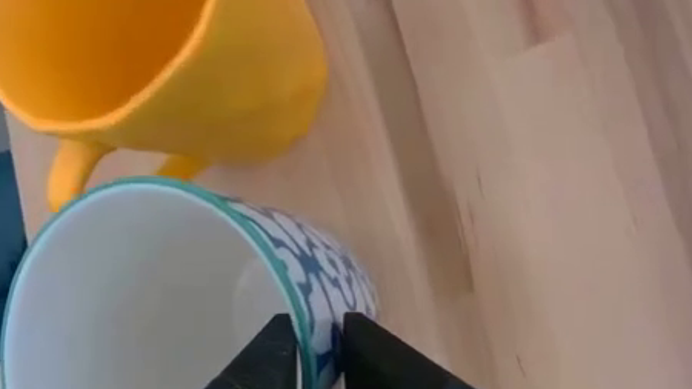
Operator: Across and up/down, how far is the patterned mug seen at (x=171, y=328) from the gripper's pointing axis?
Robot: left: 4.4 centimeters, then down: 2.5 centimeters
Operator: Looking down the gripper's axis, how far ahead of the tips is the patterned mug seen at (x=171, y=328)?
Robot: 4.4 centimeters
